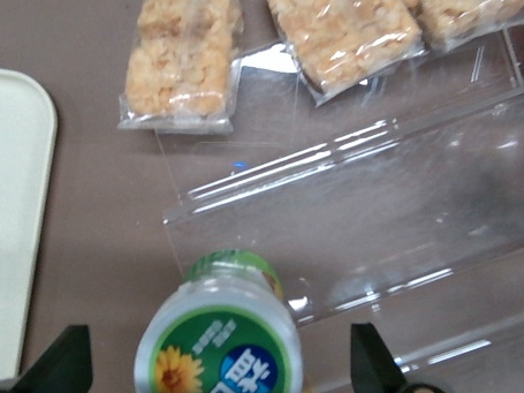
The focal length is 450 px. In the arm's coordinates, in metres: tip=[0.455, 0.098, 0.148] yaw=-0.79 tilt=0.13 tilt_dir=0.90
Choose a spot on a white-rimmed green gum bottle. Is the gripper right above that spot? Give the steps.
White-rimmed green gum bottle: at (222, 365)
Where the gripper would land: (224, 328)
Gap right in the picture ≈ 0.000 m
Gap up in the picture ≈ -0.007 m
Picture right, in the arm's axes = (cos(yaw), sin(yaw)) = (cos(-0.79), sin(-0.79)) = (0.704, -0.710)
Picture up, in the arm's axes = (-sin(yaw), cos(yaw)) = (0.710, 0.704)
Move = gap right × picture right + gap up × picture up = 0.000 × (0.704, -0.710) + (-0.007) × (0.710, 0.704) = (-0.005, -0.005) m
Target = tip + move = (0.455, 0.098) + (-0.005, -0.005) = (0.450, 0.093) m
Length of the move = √((-0.005)² + (-0.005)²) = 0.007 m
Lined up (within 0.02 m)? 0.007 < 0.02, so yes
